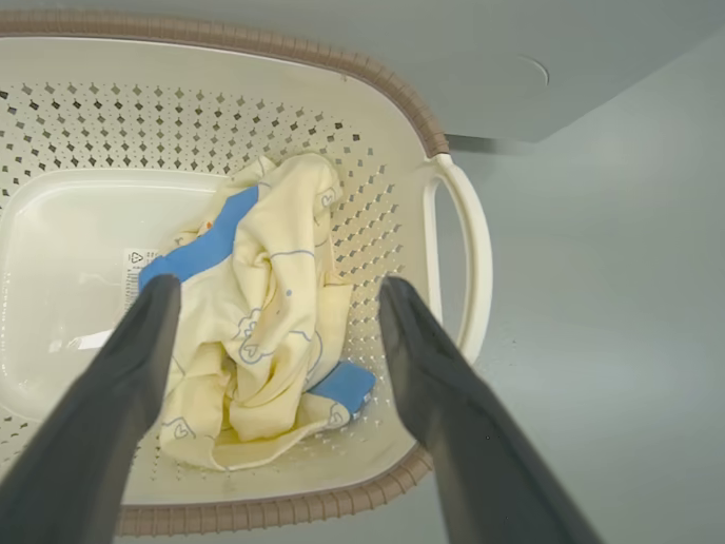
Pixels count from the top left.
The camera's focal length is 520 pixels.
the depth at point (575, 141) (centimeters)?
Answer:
Roughly 51.9 cm from the viewpoint.
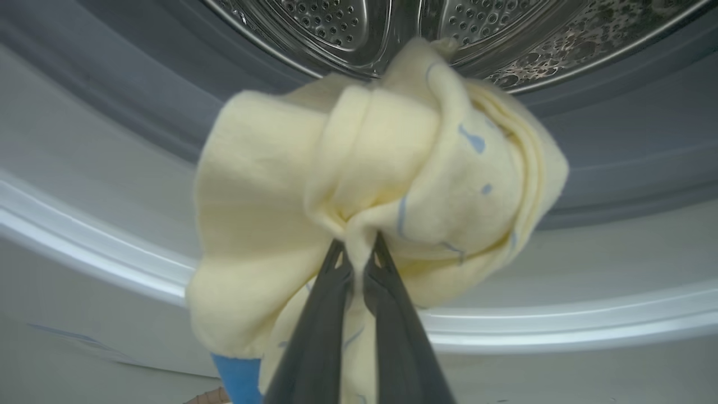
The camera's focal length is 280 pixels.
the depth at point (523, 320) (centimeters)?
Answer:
Roughly 14.7 cm from the viewpoint.
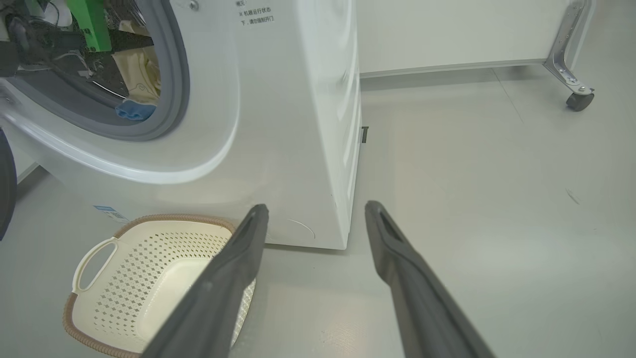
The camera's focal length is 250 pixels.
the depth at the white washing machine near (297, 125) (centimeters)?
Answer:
Roughly 26.8 cm from the viewpoint.
